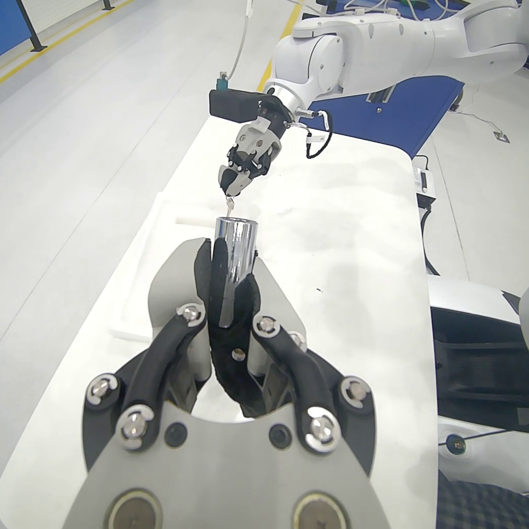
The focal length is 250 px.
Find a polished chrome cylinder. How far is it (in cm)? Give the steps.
Pixel: (236, 235)
Endpoints: (227, 326), (237, 218)
Apparent size = sqrt((237 - 227)**2 + (326 - 218)**2) = 108 px
Actual size ~ 5.3 cm
Distance from the camera = focal length * actual size / apparent size = 250 * 5.3 / 108 = 12.3 cm
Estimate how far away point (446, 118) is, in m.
1.916
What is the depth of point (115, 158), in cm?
155.6
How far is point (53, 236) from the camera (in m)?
1.258
